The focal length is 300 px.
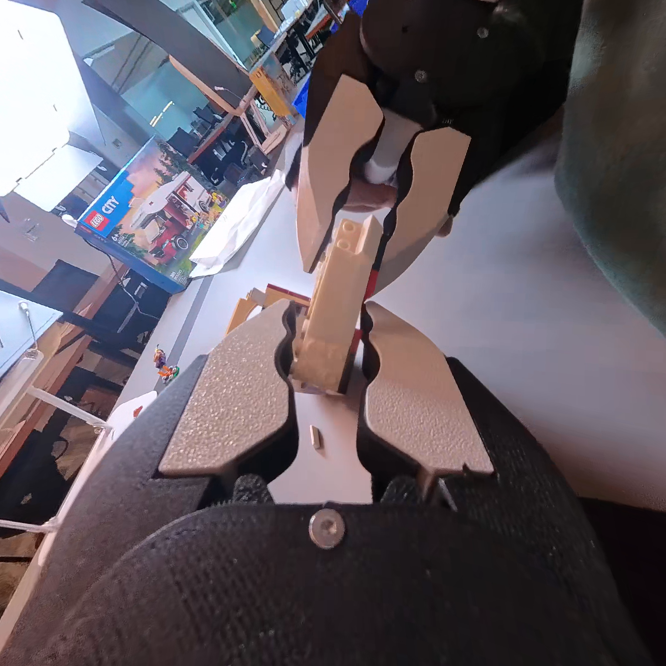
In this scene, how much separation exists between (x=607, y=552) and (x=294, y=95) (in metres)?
1.47

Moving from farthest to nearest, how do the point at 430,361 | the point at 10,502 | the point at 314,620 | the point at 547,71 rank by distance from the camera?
the point at 10,502 → the point at 547,71 → the point at 430,361 → the point at 314,620

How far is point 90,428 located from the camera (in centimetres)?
276.2

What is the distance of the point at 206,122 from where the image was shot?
423.1 cm

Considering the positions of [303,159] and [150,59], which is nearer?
[303,159]

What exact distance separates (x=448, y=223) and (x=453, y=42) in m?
0.08

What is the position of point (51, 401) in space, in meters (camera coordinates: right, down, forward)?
(-0.406, 0.097, 0.427)

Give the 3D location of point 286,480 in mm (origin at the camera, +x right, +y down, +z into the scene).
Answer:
(-37, 115, 237)

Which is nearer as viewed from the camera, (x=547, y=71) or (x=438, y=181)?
(x=438, y=181)

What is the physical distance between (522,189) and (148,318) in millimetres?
2379

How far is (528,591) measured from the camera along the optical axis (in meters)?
0.04

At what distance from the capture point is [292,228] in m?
0.49

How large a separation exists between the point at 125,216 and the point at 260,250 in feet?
1.04

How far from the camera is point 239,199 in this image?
0.67 meters

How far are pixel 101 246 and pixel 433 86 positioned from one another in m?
0.72

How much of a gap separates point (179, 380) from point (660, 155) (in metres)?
0.21

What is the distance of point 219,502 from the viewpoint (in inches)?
2.55

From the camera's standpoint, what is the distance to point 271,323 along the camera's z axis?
0.356ft

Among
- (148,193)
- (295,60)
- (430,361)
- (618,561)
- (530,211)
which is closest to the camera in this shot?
(430,361)

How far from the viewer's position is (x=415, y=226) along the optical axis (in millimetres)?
138

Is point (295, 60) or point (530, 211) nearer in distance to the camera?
point (530, 211)

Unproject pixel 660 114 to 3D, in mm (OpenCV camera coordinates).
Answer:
(135, -91, 122)

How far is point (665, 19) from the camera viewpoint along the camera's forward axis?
0.11m
